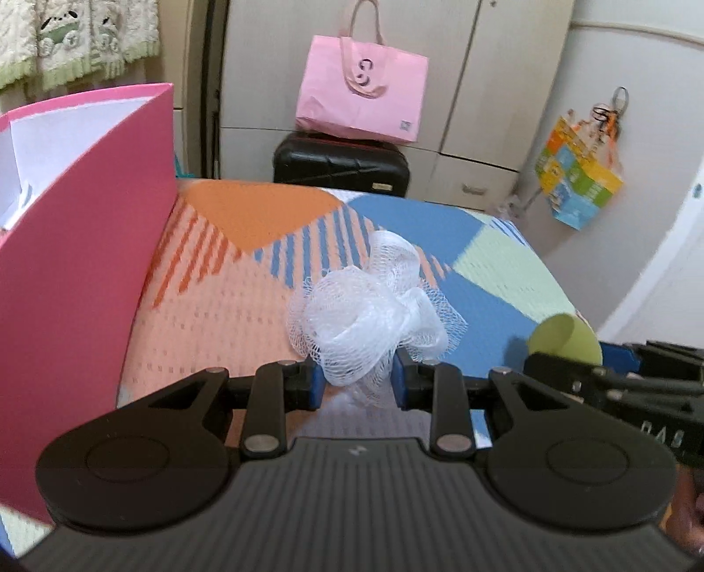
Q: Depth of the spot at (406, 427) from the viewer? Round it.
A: 16 centimetres.
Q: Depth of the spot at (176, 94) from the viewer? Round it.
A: 86 centimetres.
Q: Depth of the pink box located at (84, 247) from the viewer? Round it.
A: 10 centimetres.
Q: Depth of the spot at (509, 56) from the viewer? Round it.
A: 78 centimetres.
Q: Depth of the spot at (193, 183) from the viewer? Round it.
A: 30 centimetres.
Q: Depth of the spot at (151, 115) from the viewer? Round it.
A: 17 centimetres.
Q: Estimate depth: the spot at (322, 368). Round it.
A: 11 centimetres.
